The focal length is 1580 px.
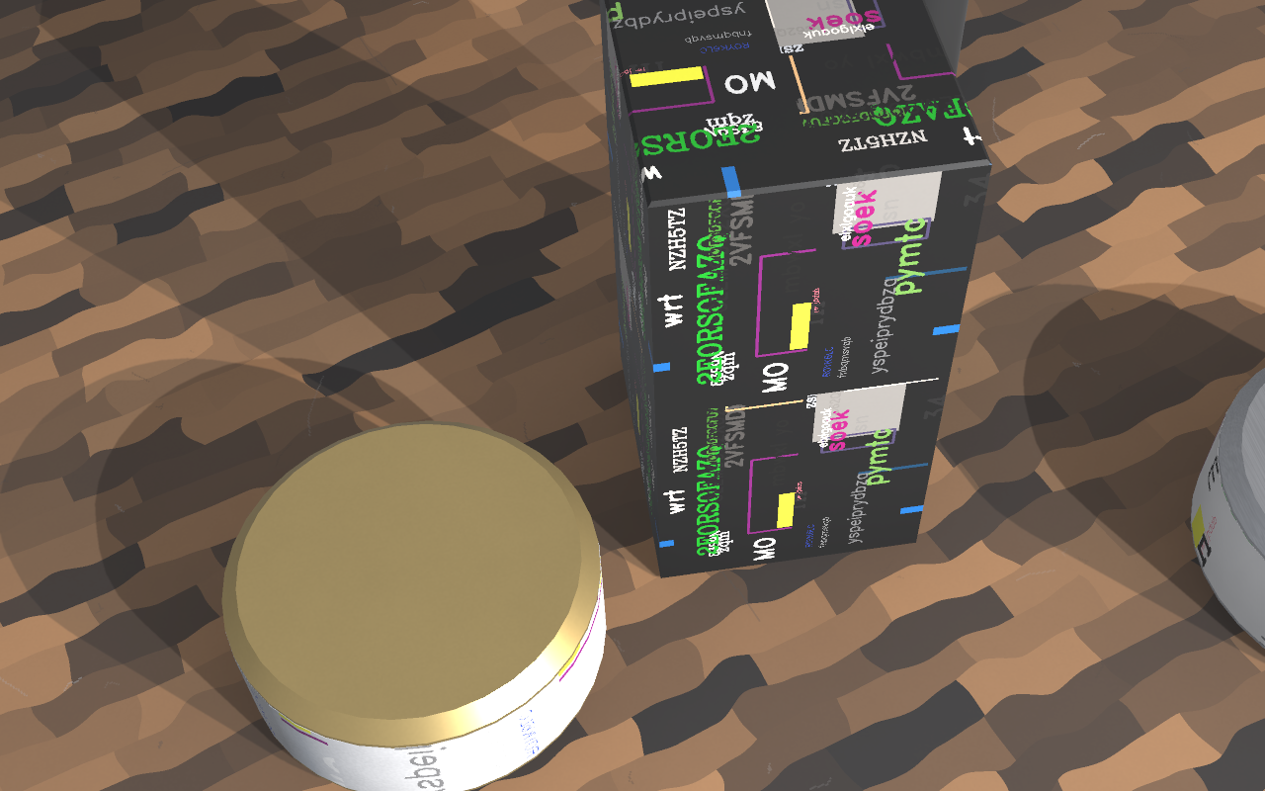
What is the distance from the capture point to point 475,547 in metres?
0.35

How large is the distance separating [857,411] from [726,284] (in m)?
0.06

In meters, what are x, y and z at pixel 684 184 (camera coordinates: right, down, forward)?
(0.009, -0.039, 0.288)

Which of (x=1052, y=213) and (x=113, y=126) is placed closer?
(x=1052, y=213)

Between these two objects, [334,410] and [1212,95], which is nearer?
[334,410]

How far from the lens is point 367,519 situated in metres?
0.36

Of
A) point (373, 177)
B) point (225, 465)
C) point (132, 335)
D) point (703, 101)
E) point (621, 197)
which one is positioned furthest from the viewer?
point (373, 177)

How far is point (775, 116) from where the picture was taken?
299 millimetres

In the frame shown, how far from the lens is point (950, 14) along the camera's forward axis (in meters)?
0.46

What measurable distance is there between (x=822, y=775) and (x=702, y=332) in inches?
4.30

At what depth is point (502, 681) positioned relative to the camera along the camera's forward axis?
0.33m

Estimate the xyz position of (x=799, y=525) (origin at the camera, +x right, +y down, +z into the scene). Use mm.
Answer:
(40, 31, 377)

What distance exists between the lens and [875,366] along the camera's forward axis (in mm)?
332

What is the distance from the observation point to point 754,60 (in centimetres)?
30.9

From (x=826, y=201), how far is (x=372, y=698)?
140 mm

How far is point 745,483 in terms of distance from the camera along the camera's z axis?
360 mm

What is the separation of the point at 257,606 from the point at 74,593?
0.07 metres
